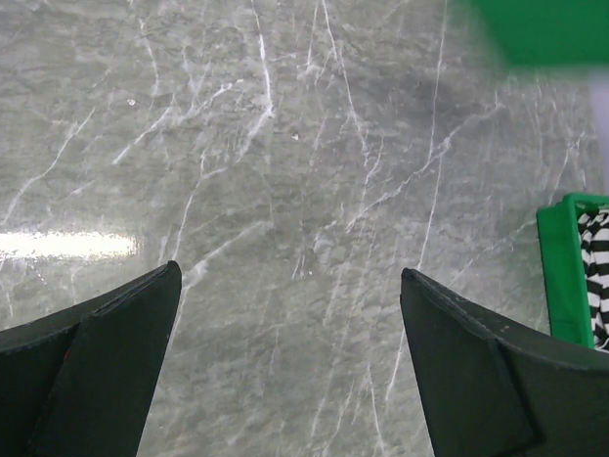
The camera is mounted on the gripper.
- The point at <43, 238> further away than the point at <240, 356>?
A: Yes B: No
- B: No
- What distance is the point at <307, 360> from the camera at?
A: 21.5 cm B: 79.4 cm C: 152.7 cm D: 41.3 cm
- D: 41.3 cm
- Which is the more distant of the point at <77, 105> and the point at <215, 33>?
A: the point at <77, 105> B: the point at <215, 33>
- B: the point at <215, 33>
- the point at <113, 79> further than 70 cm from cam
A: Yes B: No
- B: No
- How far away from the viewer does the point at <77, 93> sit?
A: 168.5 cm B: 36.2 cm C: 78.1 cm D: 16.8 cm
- B: 36.2 cm
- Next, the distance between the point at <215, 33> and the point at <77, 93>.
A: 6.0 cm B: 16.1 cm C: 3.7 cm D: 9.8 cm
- B: 16.1 cm
